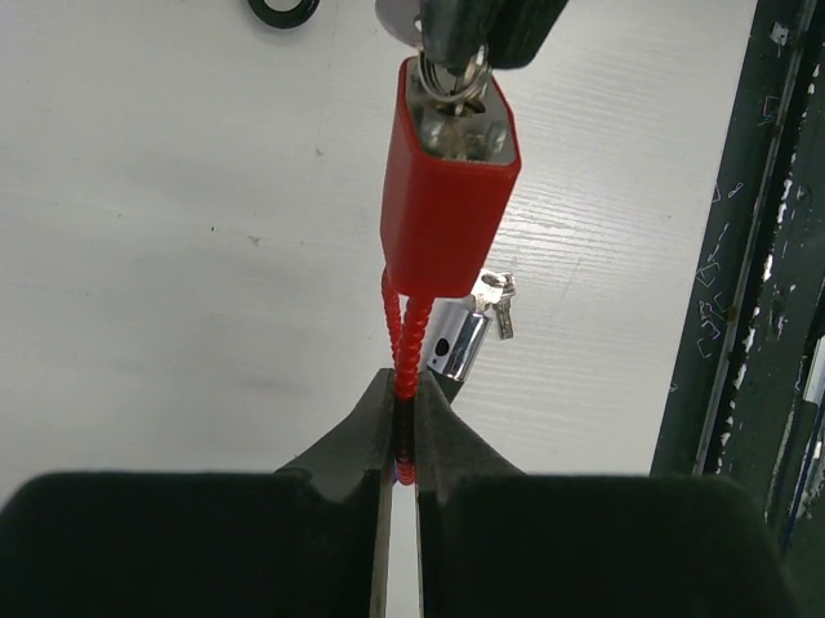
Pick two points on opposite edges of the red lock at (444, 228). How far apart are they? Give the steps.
Actual size ≈ 3.3 cm
Endpoints: (435, 297), (462, 103)
Size in pixels = √((462 - 435)² + (297 - 103)²) = 196 px
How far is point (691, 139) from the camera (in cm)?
29.7
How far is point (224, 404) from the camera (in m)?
0.29
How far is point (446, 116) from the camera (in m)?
0.07
